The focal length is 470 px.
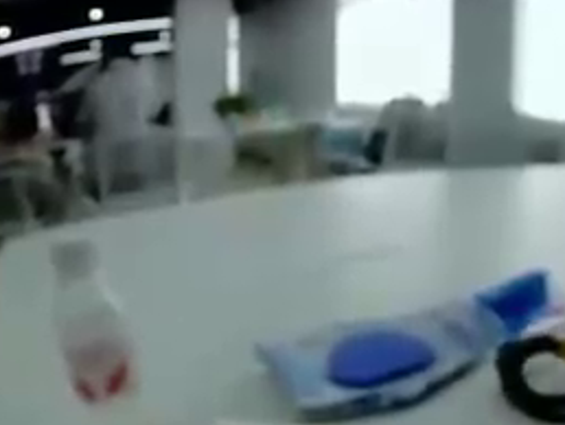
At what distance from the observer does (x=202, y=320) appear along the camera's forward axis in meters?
0.547

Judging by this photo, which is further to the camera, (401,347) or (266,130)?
(266,130)

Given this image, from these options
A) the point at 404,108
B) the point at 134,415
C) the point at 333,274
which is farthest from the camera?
the point at 404,108

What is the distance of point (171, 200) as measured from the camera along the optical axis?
2.411m

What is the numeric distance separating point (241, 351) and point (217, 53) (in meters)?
5.762

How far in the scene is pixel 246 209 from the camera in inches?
42.89

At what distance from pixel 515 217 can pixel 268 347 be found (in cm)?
74.4

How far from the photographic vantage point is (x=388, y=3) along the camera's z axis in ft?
13.213

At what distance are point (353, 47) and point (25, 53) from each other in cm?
311.7

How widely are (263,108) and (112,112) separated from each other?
1.675 meters

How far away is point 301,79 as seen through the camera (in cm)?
545.6

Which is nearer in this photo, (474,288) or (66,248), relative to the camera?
(66,248)

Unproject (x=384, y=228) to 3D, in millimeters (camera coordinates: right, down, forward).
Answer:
(193, 30, 872)

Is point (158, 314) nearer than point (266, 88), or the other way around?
point (158, 314)

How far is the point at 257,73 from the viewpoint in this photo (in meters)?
6.305

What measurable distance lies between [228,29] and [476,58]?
11.808ft

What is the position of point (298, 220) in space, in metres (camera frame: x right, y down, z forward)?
(0.034, 0.016, 0.962)

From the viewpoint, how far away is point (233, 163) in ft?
11.556

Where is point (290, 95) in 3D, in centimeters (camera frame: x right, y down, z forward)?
(5.6, -145.3, 565.5)

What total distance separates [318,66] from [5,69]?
132.07 inches

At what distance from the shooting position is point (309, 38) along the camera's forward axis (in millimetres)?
5207

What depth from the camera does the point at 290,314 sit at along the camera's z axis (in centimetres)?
55.1

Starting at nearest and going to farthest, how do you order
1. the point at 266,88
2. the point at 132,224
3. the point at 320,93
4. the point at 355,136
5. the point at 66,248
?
the point at 66,248 < the point at 132,224 < the point at 355,136 < the point at 320,93 < the point at 266,88
